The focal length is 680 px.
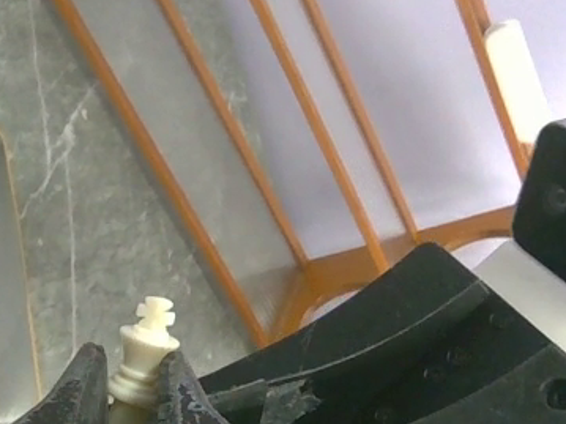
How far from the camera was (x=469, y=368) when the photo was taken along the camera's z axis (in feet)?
0.611

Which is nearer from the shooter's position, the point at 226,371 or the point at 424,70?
the point at 226,371

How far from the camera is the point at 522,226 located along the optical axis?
212mm

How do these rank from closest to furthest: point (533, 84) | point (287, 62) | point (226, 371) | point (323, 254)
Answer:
1. point (226, 371)
2. point (287, 62)
3. point (533, 84)
4. point (323, 254)

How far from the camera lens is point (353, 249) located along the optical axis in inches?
31.42

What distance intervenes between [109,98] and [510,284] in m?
0.477

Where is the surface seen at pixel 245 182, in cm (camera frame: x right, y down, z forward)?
(-4.6, -3.3, 79.4)

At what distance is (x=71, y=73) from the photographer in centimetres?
57.1

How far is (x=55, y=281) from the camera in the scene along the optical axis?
18.99 inches

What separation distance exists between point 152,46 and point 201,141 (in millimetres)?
109

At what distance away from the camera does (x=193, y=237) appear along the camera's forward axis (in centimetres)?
66.6

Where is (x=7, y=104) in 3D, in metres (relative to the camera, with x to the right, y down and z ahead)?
(-0.205, -0.081, 0.490)

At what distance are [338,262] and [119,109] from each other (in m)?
0.328

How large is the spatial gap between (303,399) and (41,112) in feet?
1.372

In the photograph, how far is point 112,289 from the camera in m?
0.537

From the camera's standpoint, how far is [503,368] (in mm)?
183

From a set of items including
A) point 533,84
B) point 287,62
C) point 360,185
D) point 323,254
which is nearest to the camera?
point 287,62

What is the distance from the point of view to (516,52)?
629 millimetres

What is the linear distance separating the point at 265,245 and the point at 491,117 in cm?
29.3

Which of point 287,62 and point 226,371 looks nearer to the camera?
point 226,371

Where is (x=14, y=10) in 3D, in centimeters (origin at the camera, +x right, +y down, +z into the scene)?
(-21.4, -16.2, 53.1)

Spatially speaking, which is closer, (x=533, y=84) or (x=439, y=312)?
(x=439, y=312)

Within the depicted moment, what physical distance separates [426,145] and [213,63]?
27.2 centimetres
